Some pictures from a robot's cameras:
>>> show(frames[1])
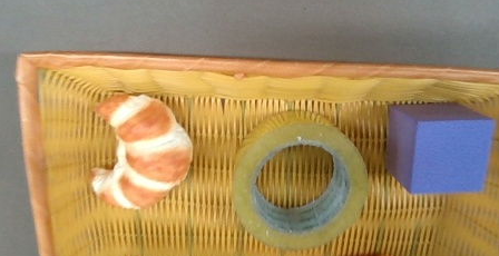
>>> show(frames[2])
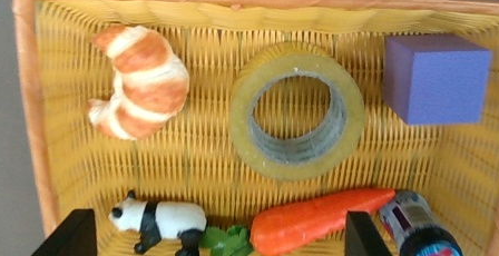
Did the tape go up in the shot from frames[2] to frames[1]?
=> No.
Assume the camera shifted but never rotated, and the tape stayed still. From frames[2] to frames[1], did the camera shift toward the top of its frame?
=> Yes.
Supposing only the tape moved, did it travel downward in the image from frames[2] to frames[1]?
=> Yes.
